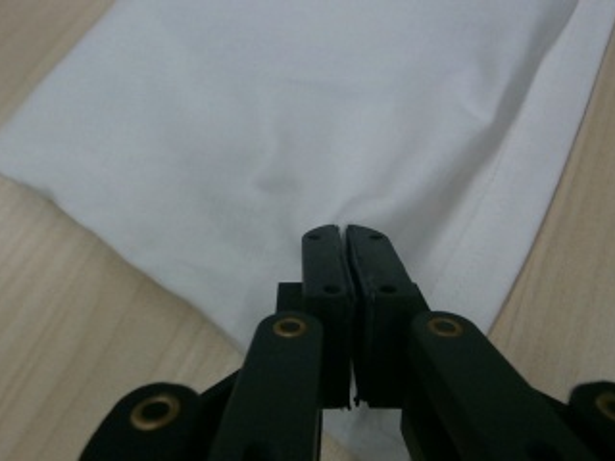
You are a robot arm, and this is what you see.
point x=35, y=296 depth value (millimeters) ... 149
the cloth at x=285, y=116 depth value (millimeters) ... 156
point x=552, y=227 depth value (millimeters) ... 128
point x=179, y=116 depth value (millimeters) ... 163
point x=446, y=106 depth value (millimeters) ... 149
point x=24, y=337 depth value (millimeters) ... 143
